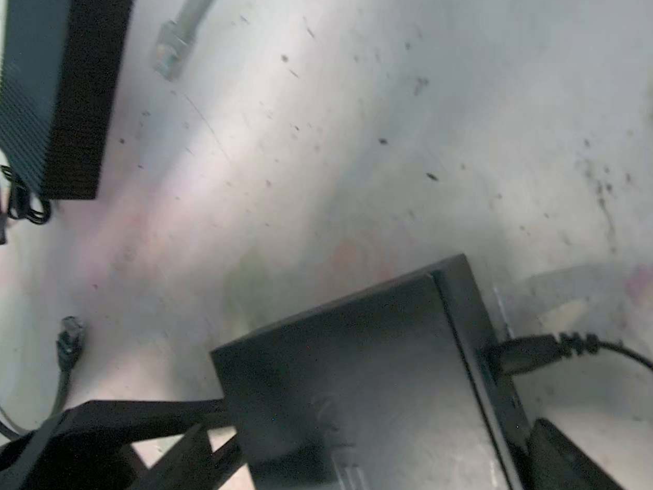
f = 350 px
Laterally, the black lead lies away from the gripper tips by 47 millimetres to the right.
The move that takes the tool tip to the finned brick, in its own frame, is 139 millimetres to the left, 86 millimetres up and 124 millimetres forward.
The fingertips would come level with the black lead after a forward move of 13 millimetres.
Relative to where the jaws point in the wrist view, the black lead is 16 millimetres up.
